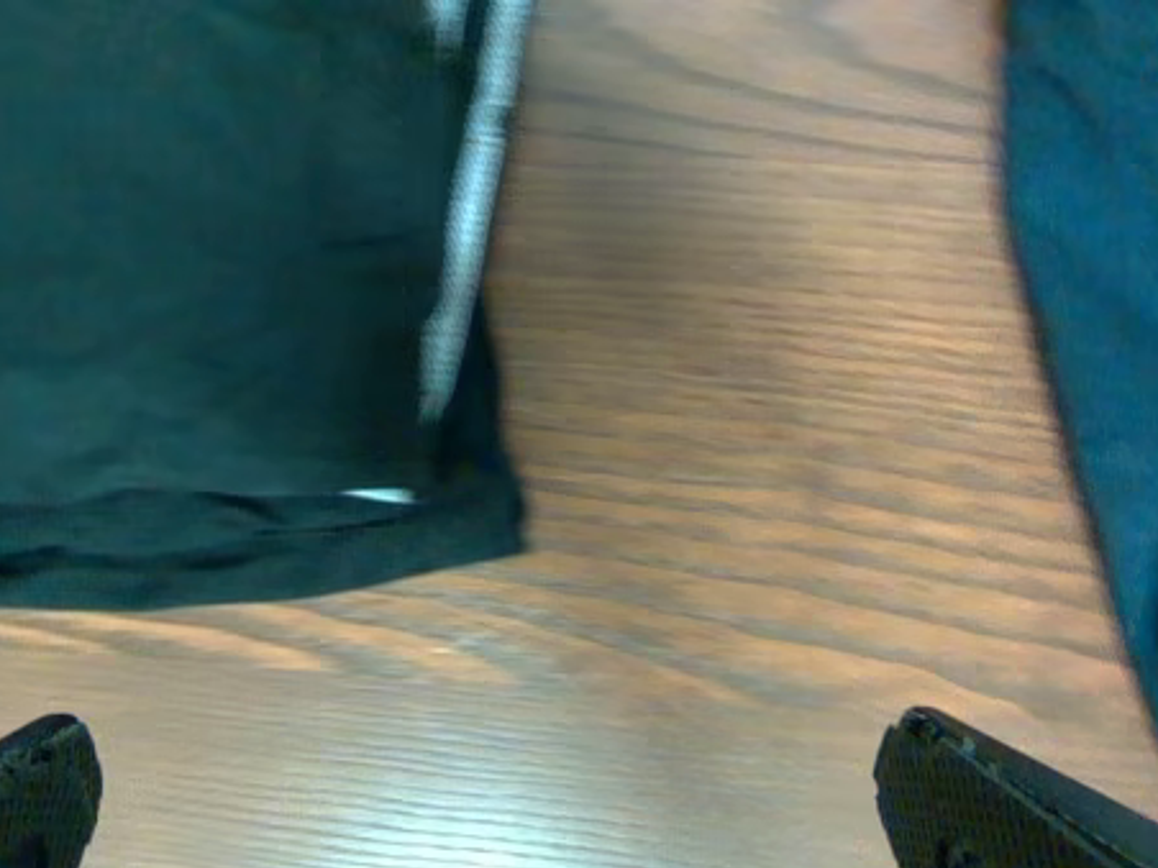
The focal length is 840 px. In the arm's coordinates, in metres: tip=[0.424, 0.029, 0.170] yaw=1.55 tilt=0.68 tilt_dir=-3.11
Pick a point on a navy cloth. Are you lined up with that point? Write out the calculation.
Navy cloth: pixel (1154, 80)
Spot straight below the gripper: (510, 689)
Error right in the picture ≈ 0.230 m
Error up in the picture ≈ 0.214 m
Picture right, in the arm's axes = (cos(yaw), sin(yaw)) = (cos(1.55), sin(1.55)) = (0.021, 1.000)
Picture up, in the arm's axes = (-sin(yaw), cos(yaw)) = (-1.000, 0.021)
Move = error right × picture right + error up × picture up = 0.230 × (0.021, 1.000) + 0.214 × (-1.000, 0.021) = (-0.209, 0.234) m
New position = tip + move = (0.424, 0.029) + (-0.209, 0.234) = (0.215, 0.263) m
Length of the move = √((-0.209)² + 0.234²) = 0.314 m
Lined up (within 0.02 m)? 0.314 ≥ 0.02, so no
